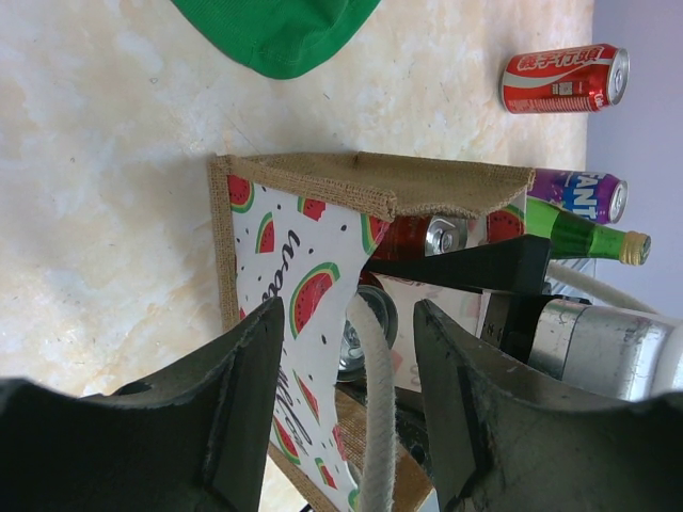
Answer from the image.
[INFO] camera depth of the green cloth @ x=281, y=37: 0.275 meters
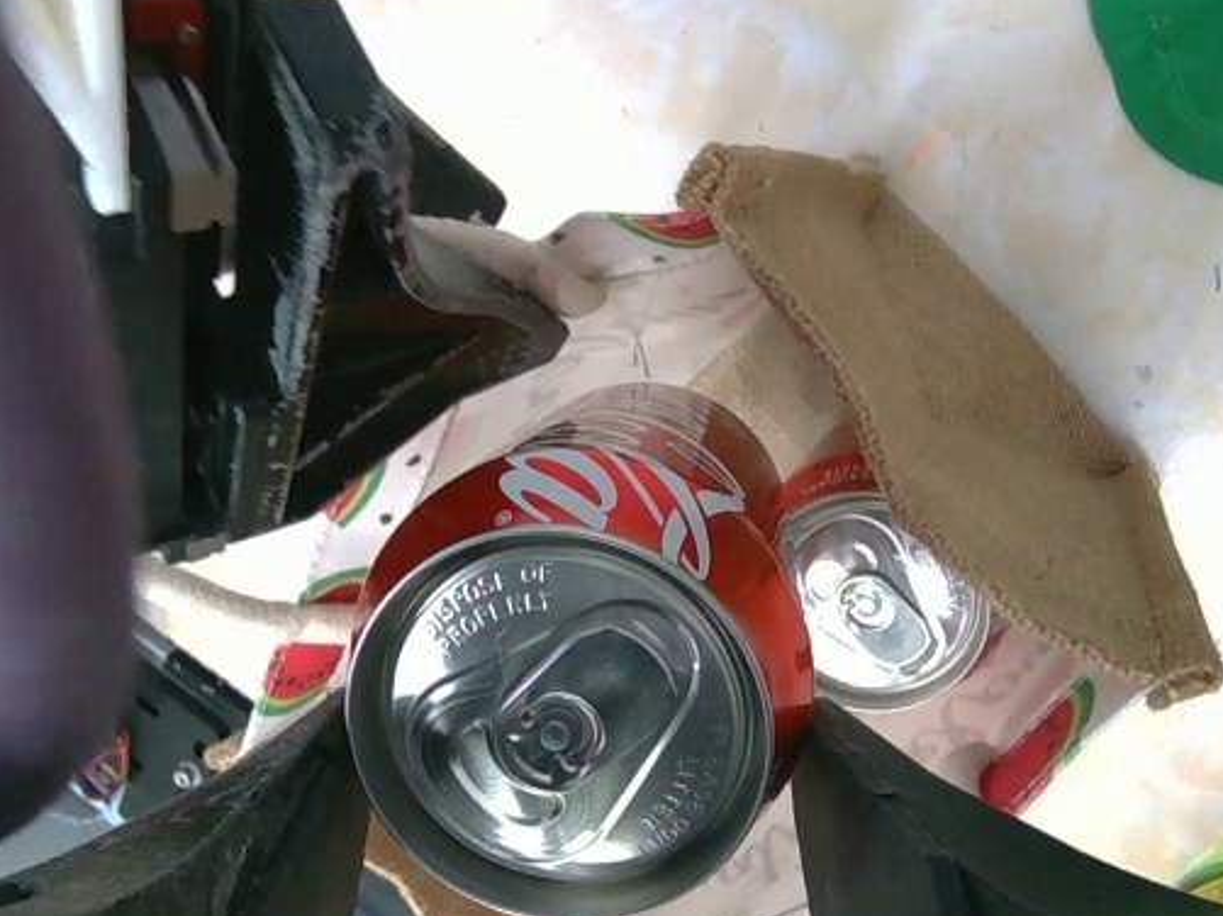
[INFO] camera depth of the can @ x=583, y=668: 0.120 meters
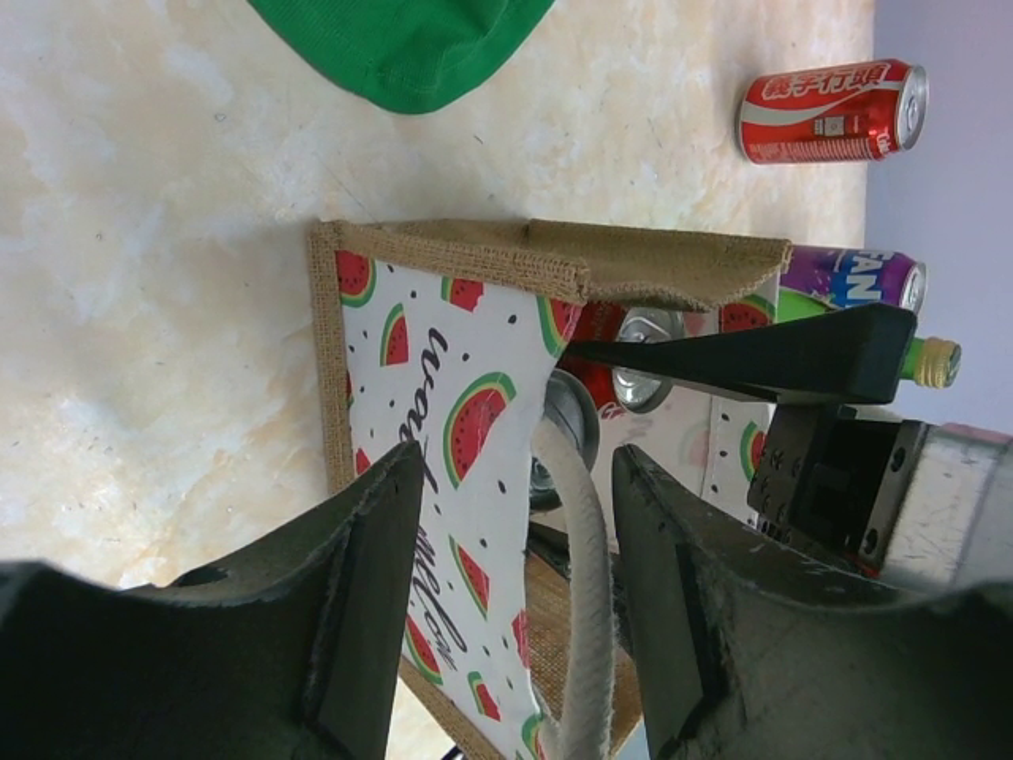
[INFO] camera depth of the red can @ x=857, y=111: 0.410 meters
